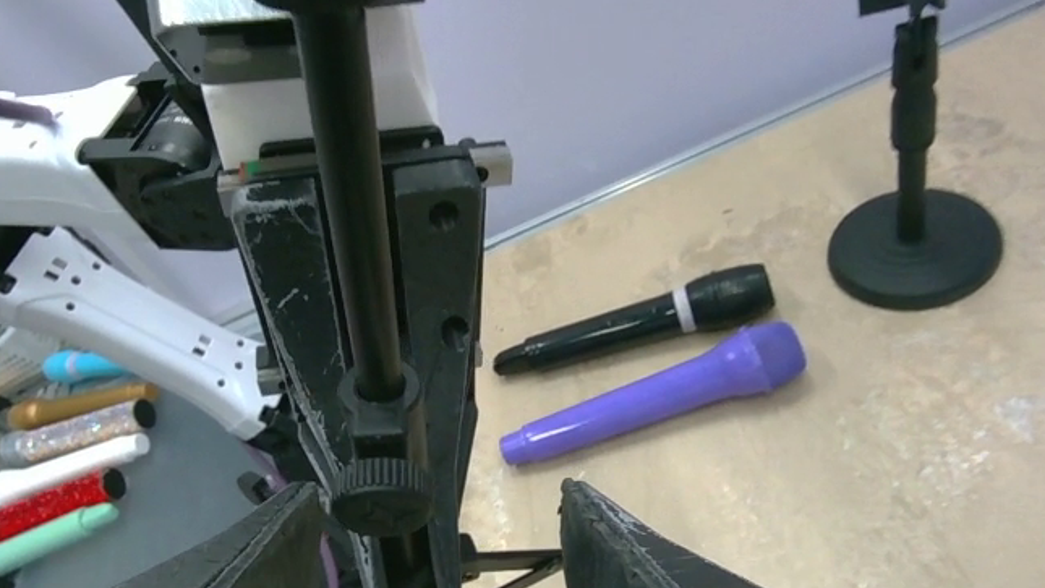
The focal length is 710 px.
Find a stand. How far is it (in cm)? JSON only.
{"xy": [916, 245], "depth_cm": 50.9}
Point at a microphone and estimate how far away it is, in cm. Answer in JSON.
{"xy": [754, 362], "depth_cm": 48.9}
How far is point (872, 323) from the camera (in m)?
0.509
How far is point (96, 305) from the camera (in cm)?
46.6
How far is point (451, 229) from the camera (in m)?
0.181
